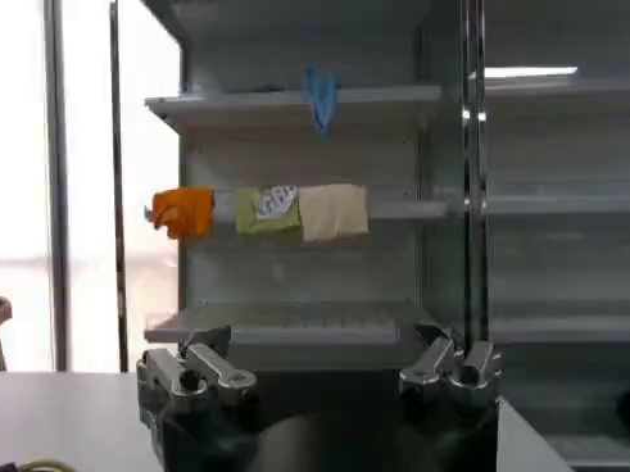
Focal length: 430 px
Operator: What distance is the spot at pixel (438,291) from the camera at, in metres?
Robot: 1.413
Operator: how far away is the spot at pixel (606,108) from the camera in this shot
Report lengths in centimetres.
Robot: 143.5
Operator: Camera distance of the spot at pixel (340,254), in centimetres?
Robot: 159.9
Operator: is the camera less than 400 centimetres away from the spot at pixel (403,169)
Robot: yes
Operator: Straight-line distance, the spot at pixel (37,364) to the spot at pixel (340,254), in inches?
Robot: 61.2
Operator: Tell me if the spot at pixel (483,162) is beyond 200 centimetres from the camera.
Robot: no
